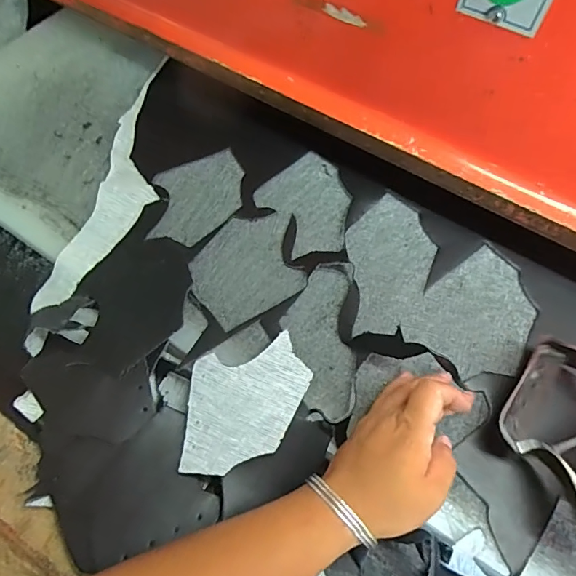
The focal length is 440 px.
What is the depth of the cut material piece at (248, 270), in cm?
45.8
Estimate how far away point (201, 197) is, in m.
0.495
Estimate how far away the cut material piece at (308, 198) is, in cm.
49.3
